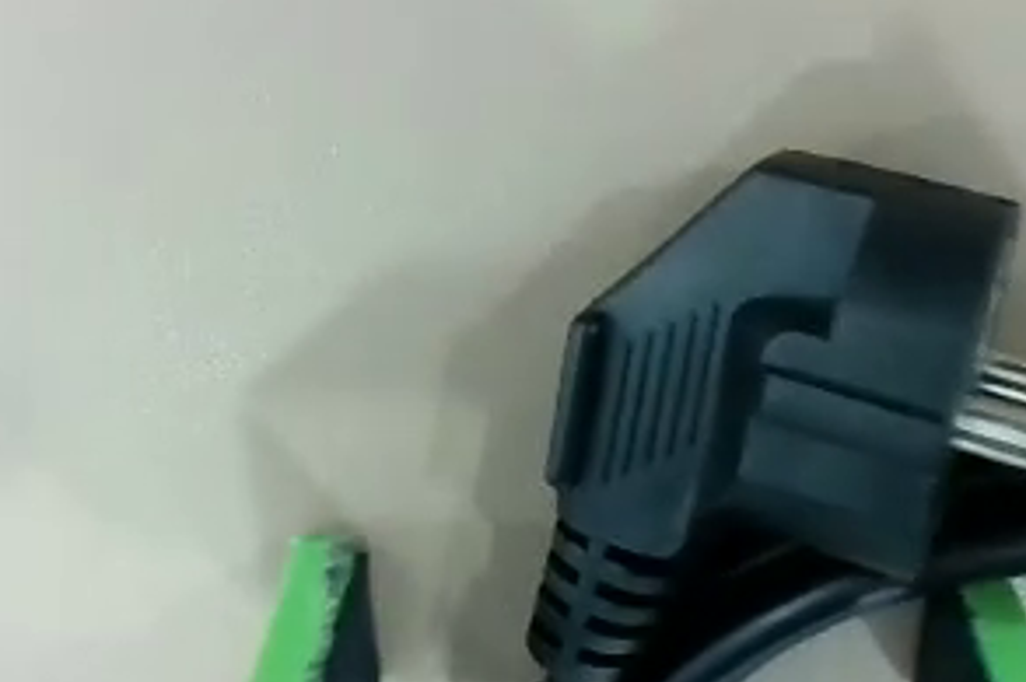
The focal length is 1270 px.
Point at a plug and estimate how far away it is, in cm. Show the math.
Position in the image: (789, 372)
Edge pixels: (734, 183), (862, 569)
Apparent span = √((862 − 734)² + (569 − 183)²) = 407 px
Real span ≈ 3.6 cm
Depth = focal length × real span / apparent span = 1270 × 3.6 / 407 = 11.2 cm
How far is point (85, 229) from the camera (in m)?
0.13
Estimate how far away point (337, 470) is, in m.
0.14
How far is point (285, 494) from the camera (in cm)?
14.3
